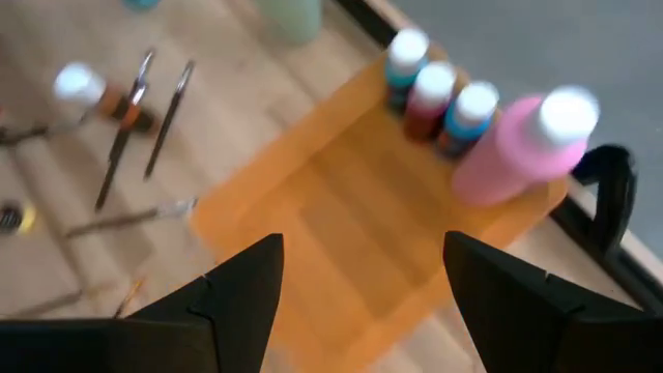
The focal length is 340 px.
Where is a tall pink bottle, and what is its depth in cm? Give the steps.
Location: (530, 149)
Edge pixels: (508, 107), (540, 181)
Size in the image = √((540 − 508)² + (181 − 107)²) = 81 px
Real size ≈ 4.7 cm
Depth = focal length × real size ÷ size in the image = 340 × 4.7 ÷ 81 = 19.7 cm
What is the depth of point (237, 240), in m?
0.338
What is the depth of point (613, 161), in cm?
29.0
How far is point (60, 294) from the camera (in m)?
0.344
